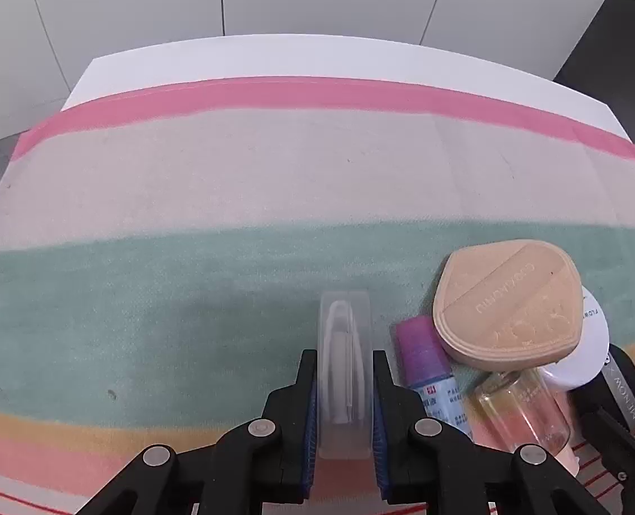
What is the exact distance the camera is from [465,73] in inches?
9.23

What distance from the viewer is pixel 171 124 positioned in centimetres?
18.0

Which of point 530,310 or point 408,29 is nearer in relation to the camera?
point 530,310

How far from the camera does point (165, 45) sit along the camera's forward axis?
0.723 ft

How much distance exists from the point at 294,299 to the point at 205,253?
4.5cm

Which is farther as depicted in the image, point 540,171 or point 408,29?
point 408,29

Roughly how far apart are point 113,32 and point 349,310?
0.889 m

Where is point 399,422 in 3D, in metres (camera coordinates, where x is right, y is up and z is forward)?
(0.020, -0.041, 0.077)

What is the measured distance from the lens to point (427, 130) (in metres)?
0.194

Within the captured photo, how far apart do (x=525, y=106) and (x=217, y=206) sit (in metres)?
0.249

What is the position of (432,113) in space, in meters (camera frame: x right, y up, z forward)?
(0.073, 0.095, 0.203)

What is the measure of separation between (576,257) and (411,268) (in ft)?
0.374

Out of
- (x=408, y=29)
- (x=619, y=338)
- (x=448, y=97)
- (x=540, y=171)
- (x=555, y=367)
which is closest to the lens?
(x=555, y=367)

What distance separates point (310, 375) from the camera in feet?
0.321

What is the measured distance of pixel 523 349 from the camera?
0.338 feet

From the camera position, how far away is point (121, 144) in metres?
0.171

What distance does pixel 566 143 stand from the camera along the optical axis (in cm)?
21.5

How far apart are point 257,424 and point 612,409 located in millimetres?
167

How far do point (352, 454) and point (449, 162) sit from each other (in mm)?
161

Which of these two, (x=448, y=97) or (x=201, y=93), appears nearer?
(x=201, y=93)

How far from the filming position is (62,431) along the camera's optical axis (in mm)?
104

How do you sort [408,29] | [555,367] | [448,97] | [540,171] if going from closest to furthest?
1. [555,367]
2. [540,171]
3. [448,97]
4. [408,29]

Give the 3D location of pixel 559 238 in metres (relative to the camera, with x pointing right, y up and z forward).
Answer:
(0.144, 0.013, 0.171)
